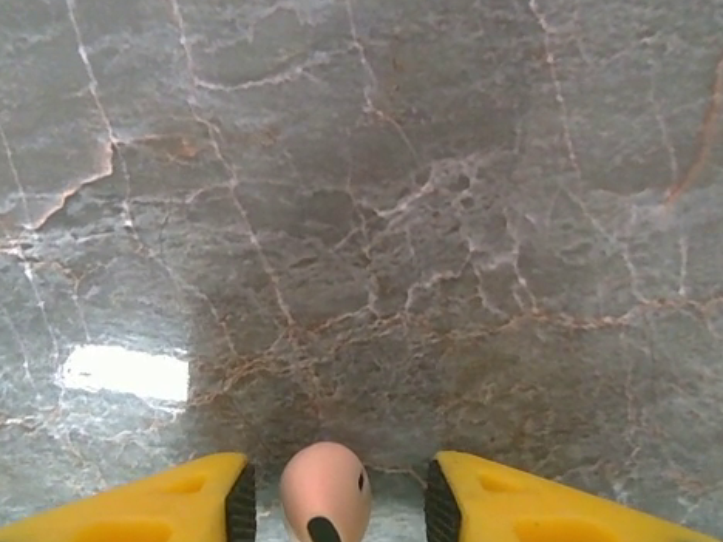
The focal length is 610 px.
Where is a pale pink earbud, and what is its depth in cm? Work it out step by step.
Pixel: (325, 488)
Opposite edges: (288, 531), (365, 531)
Apparent size = 365 − 288 = 77 px
Physical size ≈ 1.1 cm
Distance = focal length × physical size ÷ apparent size = 610 × 1.1 ÷ 77 = 8.7 cm
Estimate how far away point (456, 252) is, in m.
0.08
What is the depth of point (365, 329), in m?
0.09
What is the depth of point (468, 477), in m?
0.08
